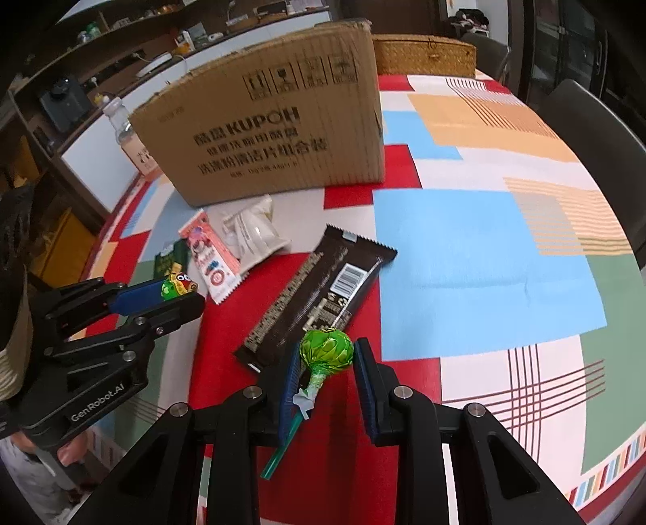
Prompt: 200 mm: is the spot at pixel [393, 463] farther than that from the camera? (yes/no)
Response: No

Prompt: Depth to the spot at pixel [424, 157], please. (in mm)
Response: Roughly 240 mm

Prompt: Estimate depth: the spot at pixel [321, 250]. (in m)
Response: Roughly 0.188 m

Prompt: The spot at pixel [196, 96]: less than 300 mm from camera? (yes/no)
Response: Yes

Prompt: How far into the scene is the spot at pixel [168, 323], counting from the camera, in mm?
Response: Roughly 115 mm

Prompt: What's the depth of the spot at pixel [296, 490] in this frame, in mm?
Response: Roughly 120 mm

